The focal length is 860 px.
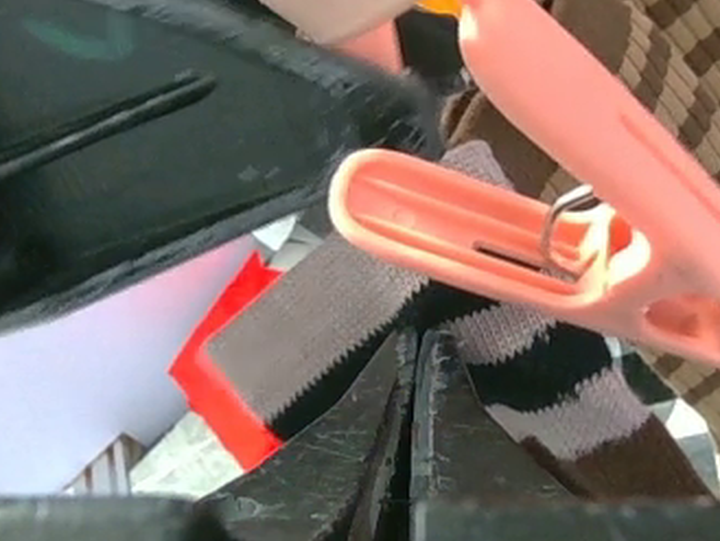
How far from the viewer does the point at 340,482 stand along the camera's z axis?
83 millimetres

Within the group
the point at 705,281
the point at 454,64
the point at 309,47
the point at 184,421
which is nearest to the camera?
the point at 705,281

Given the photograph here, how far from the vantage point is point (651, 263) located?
95 millimetres

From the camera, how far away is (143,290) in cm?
82.2

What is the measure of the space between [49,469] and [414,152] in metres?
0.829

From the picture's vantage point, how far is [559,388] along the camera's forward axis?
0.150 m

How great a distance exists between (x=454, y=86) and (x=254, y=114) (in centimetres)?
3.8

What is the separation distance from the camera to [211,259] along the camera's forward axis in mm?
831

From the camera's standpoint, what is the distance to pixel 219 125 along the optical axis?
0.450 feet

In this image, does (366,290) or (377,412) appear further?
(366,290)

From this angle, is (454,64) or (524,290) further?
(454,64)

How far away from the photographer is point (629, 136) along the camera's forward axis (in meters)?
0.086

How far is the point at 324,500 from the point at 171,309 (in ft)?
2.565

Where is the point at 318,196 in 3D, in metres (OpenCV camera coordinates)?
(-0.006, -0.012, 0.140)

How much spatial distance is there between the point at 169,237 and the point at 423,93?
0.048 metres

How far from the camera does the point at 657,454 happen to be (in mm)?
155

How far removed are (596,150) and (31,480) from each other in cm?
88.4

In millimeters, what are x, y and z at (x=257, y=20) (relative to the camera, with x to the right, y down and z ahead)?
(-15, -37, 129)

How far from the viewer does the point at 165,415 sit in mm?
888

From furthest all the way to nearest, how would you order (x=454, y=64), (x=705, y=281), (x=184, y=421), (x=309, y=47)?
(x=184, y=421)
(x=454, y=64)
(x=309, y=47)
(x=705, y=281)

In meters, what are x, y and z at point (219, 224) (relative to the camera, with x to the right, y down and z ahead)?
(-0.022, -0.008, 0.143)

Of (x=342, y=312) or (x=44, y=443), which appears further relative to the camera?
(x=44, y=443)
